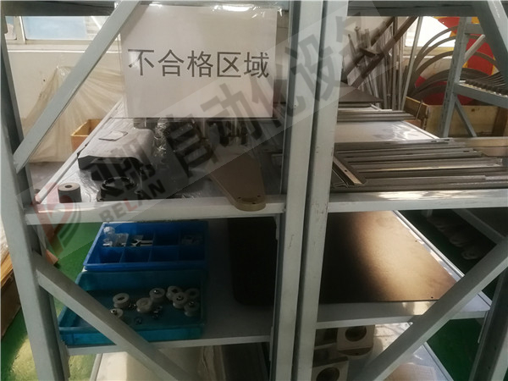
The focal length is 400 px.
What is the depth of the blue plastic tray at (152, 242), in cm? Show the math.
Opposite edges: (90, 247), (206, 244)
True size ≈ 40.7 cm
Size in the image = √((206 − 90)² + (247 − 244)²) = 116 px
Distance = focal length × true size ÷ size in the image = 400 × 40.7 ÷ 116 = 140.3 cm
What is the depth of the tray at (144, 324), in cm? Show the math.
Opposite edges: (60, 313), (203, 311)
True size ≈ 40.6 cm
Size in the image = √((203 − 60)² + (313 − 311)²) = 143 px
Distance = focal length × true size ÷ size in the image = 400 × 40.6 ÷ 143 = 113.6 cm
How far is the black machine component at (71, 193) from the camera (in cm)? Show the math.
Opposite edges: (57, 192), (81, 192)
True size ≈ 5.3 cm
Size in the image = 81 − 57 = 24 px
Distance = focal length × true size ÷ size in the image = 400 × 5.3 ÷ 24 = 88.3 cm
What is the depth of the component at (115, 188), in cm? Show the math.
Opposite edges: (99, 189), (137, 187)
True size ≈ 8.9 cm
Size in the image = √((137 − 99)² + (189 − 187)²) = 38 px
Distance = focal length × true size ÷ size in the image = 400 × 8.9 ÷ 38 = 93.7 cm
